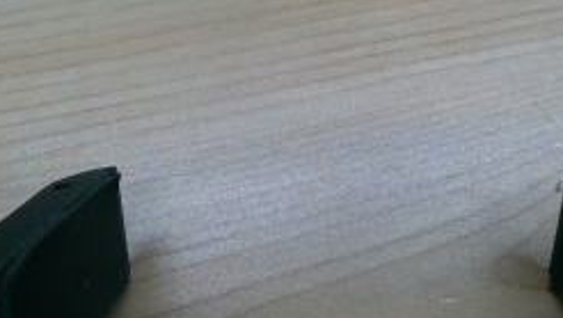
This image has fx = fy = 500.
[INFO] the spot at column 307, row 303 distance from lens: 9.7 centimeters
[INFO] the spot at column 307, row 303 → the spot at column 502, row 259 length: 4.1 centimeters
[INFO] nearer item, the spot at column 271, row 216 vs the spot at column 259, row 40: The spot at column 271, row 216
[INFO] the spot at column 42, row 202 z distance from camera: 7.5 centimeters
[INFO] depth of the spot at column 454, row 76: 12.2 centimeters
